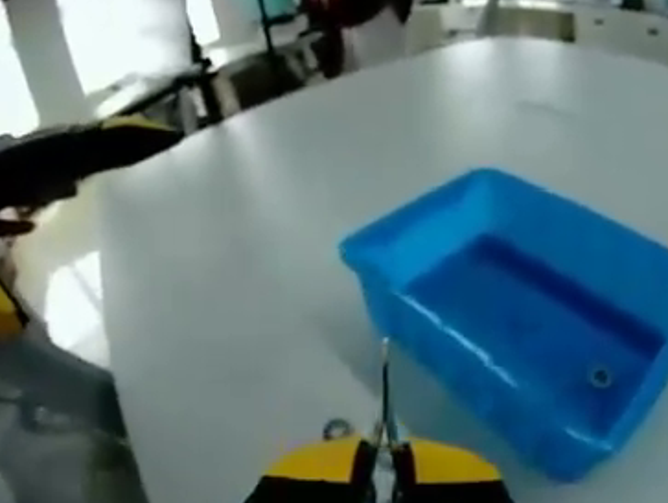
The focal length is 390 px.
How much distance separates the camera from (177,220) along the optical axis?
419mm

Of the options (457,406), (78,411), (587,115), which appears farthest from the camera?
(587,115)

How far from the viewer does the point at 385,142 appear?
0.452m

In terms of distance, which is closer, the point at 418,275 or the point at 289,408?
the point at 289,408

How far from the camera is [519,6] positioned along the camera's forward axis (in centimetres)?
244.2

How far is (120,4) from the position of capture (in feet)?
8.997

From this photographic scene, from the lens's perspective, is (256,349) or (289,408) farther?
(256,349)

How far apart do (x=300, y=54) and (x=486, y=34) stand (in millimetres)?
1085

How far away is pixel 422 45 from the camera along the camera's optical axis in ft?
9.927

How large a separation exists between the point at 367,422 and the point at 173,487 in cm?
11.3

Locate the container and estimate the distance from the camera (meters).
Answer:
(543, 312), 0.204 meters

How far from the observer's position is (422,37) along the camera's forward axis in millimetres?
2984

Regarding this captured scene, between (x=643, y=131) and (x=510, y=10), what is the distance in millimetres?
3025

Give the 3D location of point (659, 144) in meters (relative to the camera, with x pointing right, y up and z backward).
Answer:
(0.379, 0.128, -0.327)

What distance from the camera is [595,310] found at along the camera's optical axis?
19.0 centimetres

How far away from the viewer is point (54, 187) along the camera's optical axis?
18.0 cm

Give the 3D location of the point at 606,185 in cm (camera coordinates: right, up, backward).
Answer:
(24.8, 6.2, -29.1)

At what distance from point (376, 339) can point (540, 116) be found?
1.299ft
